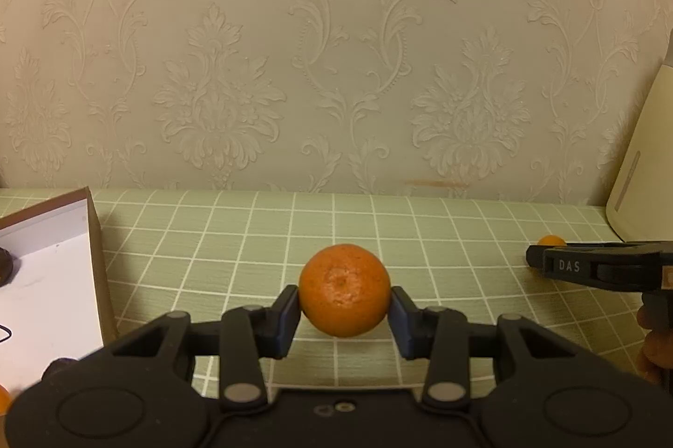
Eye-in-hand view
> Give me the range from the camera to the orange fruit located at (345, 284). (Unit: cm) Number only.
13.6
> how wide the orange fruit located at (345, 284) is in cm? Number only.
3.8
